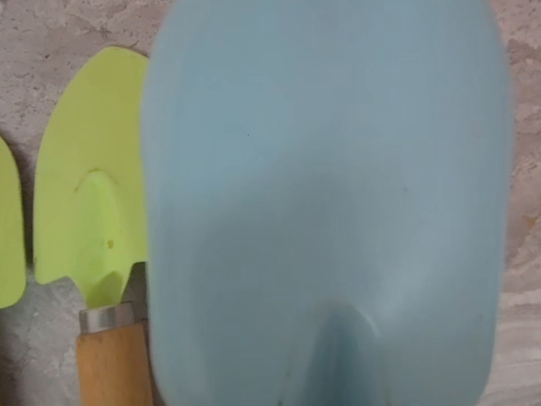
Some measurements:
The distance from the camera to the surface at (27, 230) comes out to 18.1 centimeters.
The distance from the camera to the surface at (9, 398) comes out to 17.2 centimeters.
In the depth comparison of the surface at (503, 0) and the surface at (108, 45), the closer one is the surface at (503, 0).
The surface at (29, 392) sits 17.0 centimeters from the camera.
